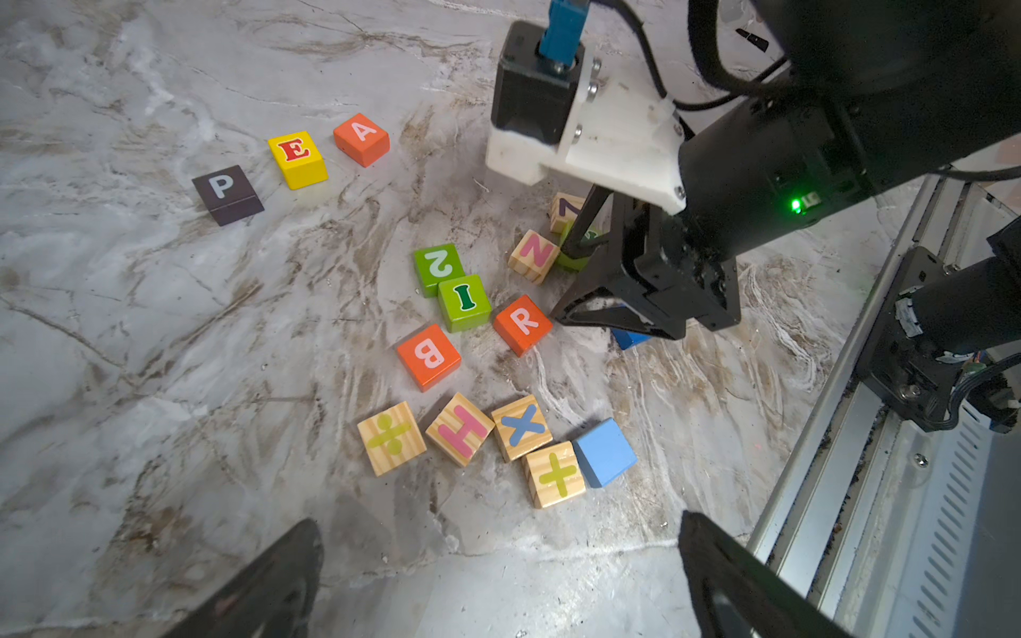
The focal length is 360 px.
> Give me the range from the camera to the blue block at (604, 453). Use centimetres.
22.2cm.
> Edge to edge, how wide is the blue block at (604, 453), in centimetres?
3.4cm.
